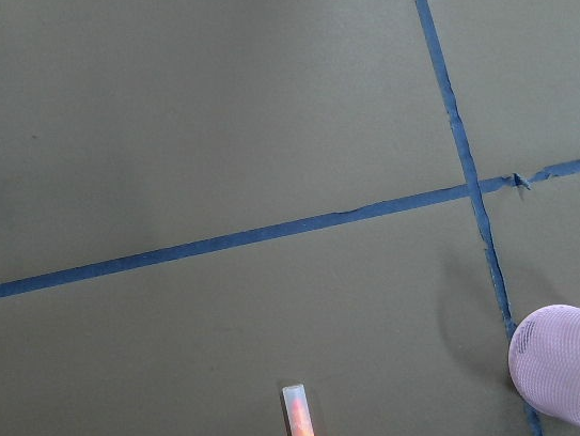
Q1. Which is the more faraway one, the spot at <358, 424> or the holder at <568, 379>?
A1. spot at <358, 424>

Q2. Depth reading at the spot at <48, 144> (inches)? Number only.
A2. 14.9

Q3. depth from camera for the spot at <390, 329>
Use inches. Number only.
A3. 14.6

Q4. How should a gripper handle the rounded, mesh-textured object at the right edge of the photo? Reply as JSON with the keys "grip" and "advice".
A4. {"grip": "gentle", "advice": "Bring it fully into view first, then close slowly around its sides so it is not crushed or tipped."}

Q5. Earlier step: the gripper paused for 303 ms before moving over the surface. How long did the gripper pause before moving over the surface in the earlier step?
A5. The gripper paused for 303 ms.

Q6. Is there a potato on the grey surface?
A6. No, there isn't.

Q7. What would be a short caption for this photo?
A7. Grey surface crossed by blue tape

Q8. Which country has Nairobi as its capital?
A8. Kenya

